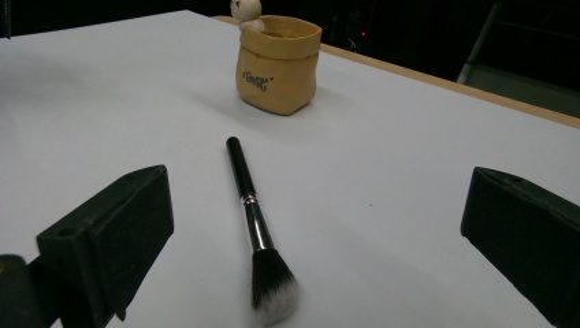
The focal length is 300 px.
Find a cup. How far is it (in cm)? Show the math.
Pixel: (278, 64)
Edges: (238, 54), (316, 63)
Span in the image = sqrt((316 - 238)^2 + (63 - 54)^2) = 79 px
Physical span: about 7.6 cm
Distance from the camera = focal length * physical span / span in the image = 300 * 7.6 / 79 = 28.9 cm
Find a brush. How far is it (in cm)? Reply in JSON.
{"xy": [249, 211], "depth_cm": 18.6}
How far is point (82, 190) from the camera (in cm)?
20.3
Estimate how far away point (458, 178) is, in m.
0.240
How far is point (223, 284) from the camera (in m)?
0.157
